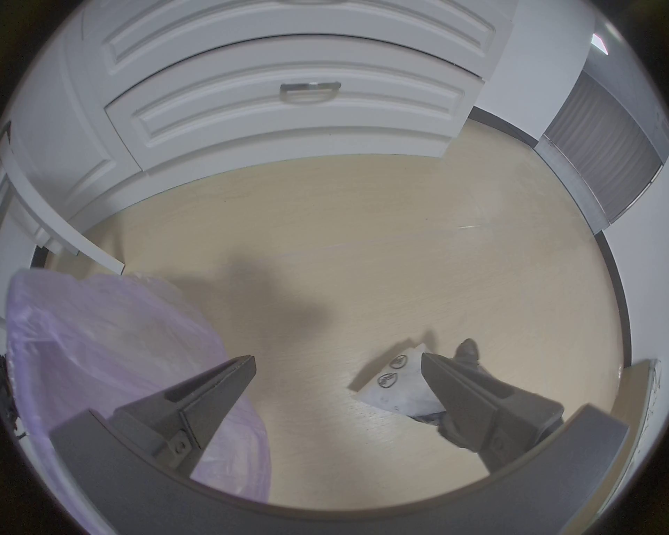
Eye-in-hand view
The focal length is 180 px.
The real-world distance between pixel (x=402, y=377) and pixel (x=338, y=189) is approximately 34.5 centimeters.
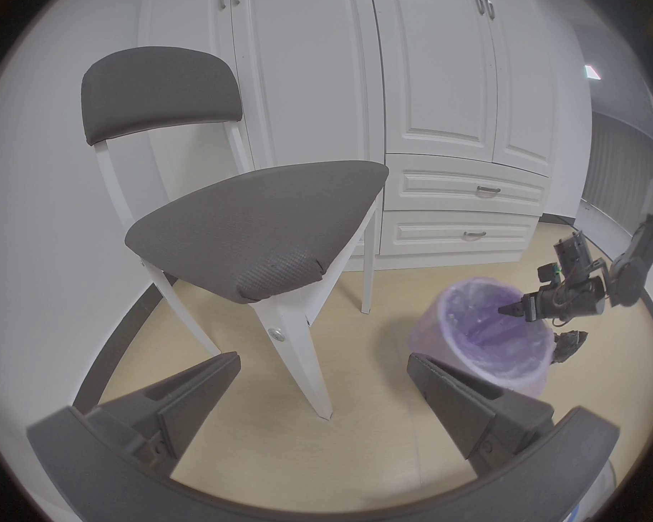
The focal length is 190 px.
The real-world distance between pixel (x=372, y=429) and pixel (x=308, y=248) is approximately 44.4 centimeters.
